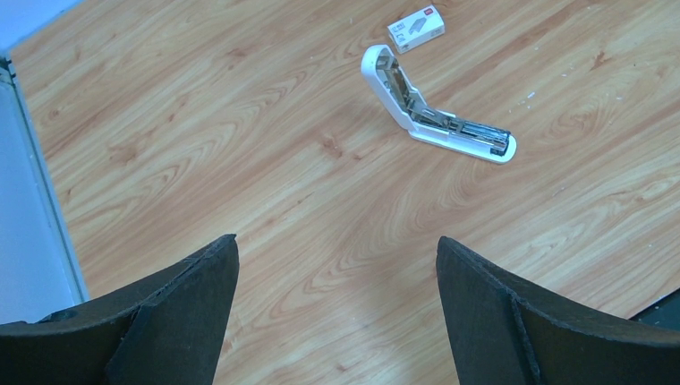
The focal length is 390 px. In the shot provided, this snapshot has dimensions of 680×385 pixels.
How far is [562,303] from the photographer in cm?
8.7

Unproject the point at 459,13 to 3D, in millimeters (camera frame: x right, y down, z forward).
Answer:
(133, -199, 432)

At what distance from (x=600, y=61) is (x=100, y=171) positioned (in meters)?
0.57

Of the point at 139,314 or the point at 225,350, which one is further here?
the point at 225,350

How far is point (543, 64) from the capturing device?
1.300 ft

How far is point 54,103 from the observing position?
0.53m

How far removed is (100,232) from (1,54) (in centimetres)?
37.7

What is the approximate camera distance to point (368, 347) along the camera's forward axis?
35.7 centimetres

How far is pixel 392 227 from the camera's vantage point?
1.258 ft

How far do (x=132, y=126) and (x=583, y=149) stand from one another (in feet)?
1.67

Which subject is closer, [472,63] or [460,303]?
[460,303]

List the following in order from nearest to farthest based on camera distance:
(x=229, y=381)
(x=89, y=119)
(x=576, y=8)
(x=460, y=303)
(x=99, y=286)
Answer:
(x=460, y=303) < (x=229, y=381) < (x=576, y=8) < (x=99, y=286) < (x=89, y=119)

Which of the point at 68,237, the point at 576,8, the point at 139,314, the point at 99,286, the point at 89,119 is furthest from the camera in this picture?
the point at 89,119

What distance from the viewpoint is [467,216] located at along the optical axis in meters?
0.37

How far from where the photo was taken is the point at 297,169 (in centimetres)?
42.2

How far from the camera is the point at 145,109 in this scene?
0.49m

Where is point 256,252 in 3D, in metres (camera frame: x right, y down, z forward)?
(-0.088, 0.064, 0.406)

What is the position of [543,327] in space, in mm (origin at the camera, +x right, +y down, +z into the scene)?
(39, 26, 73)

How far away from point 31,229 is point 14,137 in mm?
158

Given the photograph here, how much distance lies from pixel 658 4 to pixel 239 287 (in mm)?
513

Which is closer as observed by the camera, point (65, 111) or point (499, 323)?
point (499, 323)

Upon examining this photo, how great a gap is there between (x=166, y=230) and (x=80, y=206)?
130mm

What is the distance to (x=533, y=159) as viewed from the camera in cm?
37.3
